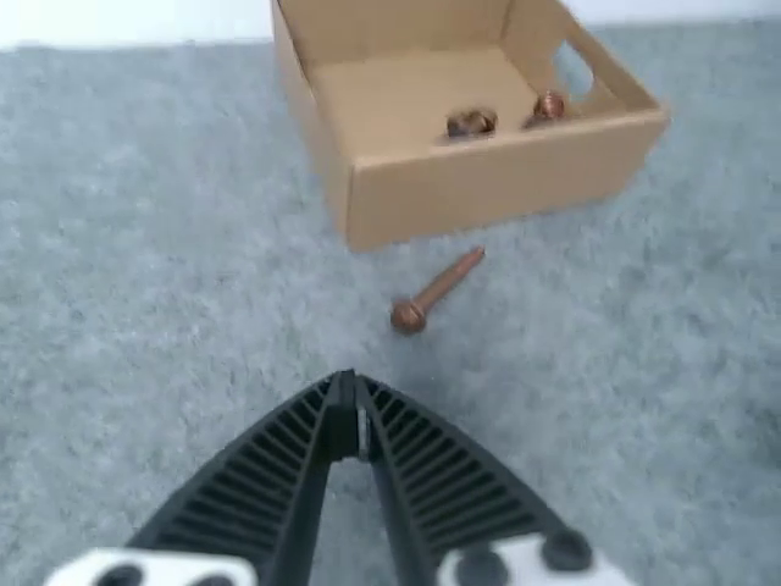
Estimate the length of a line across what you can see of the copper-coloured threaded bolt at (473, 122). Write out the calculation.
True size ≈ 3.3 cm
Edges: (447, 126), (497, 119)
Apparent size = sqrt((497 - 447)^2 + (126 - 119)^2) = 50 px
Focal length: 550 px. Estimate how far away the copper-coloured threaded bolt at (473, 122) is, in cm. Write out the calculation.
Depth = focal length * true size / apparent size = 550 * 3.3 / 50 = 36.3 cm
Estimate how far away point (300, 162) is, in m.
0.35
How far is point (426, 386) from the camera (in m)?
0.27
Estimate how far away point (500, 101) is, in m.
0.41
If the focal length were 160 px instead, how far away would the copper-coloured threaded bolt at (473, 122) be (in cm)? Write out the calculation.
Depth = focal length * true size / apparent size = 160 * 3.3 / 50 = 10.6 cm
